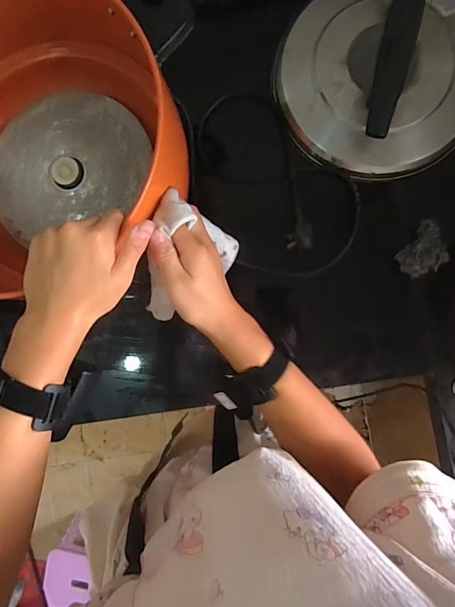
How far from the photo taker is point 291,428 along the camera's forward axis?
358 mm

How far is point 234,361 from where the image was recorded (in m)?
0.359

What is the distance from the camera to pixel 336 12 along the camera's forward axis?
48.8cm

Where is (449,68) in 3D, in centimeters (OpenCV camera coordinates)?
(29.3, -31.0, 48.7)

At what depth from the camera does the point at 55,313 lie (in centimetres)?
30.4

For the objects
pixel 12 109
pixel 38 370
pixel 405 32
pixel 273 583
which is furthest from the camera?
pixel 12 109

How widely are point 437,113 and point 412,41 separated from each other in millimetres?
98

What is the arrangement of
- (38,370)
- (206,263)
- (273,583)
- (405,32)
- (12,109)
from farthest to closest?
(12,109)
(405,32)
(206,263)
(38,370)
(273,583)

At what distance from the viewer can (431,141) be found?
0.498 metres

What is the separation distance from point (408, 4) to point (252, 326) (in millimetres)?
421

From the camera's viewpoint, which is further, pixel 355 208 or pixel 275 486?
pixel 355 208

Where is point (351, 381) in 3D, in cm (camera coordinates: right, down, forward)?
(17.9, 11.2, 55.3)

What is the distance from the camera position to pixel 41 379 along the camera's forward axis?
293 mm

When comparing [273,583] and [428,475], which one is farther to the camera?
[428,475]

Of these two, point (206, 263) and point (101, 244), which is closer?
point (101, 244)

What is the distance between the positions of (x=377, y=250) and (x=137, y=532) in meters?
0.459

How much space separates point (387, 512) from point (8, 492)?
27.3cm

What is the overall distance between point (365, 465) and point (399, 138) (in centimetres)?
40.7

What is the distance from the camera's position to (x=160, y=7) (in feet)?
1.189

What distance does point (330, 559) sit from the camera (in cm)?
20.5

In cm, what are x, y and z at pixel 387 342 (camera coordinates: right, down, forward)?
(23.3, 5.6, 55.3)

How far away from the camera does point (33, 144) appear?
1.571 feet

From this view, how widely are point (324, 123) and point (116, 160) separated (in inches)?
11.19
